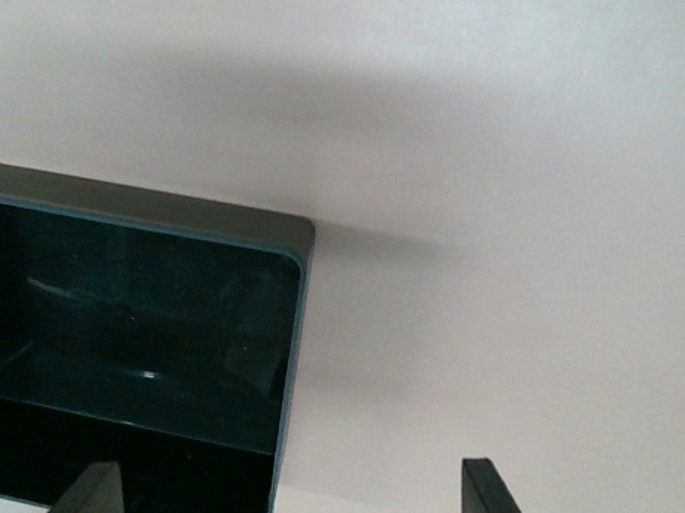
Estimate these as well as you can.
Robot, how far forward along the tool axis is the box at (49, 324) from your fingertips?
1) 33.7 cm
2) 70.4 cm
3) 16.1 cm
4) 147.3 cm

1)

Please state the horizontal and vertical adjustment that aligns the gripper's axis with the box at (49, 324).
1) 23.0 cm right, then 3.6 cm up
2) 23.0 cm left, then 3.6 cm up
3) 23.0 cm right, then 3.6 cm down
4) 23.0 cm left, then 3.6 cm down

4)

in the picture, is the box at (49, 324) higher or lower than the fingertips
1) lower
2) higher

2)

